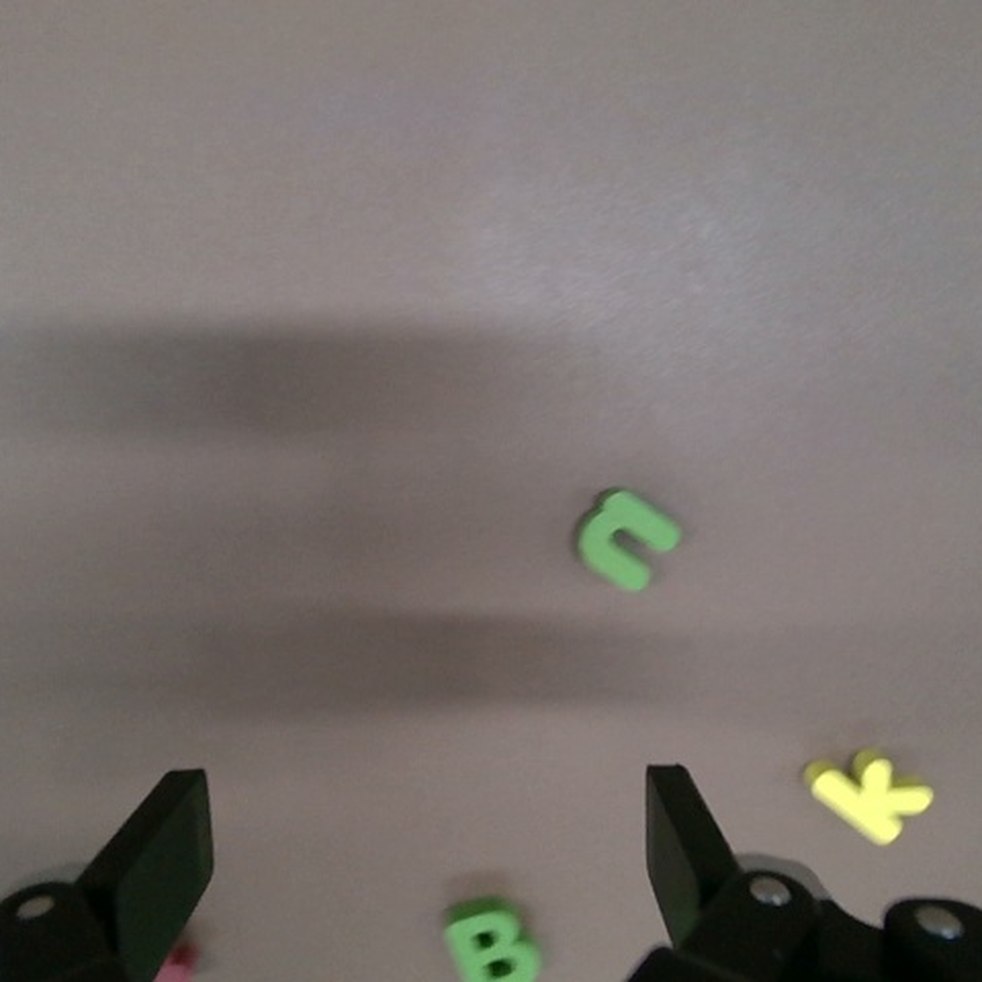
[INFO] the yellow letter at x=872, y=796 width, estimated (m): 0.031
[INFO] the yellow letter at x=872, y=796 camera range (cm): 24.0
